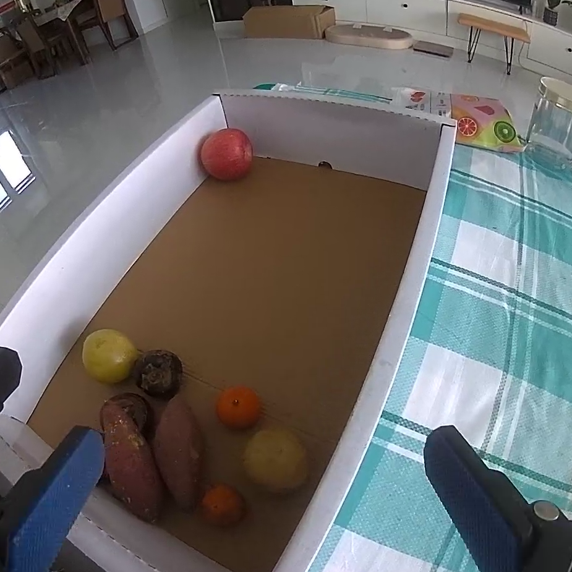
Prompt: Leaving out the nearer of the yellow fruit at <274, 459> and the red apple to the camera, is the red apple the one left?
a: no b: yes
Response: b

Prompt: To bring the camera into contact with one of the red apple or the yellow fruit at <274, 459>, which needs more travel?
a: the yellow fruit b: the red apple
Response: b

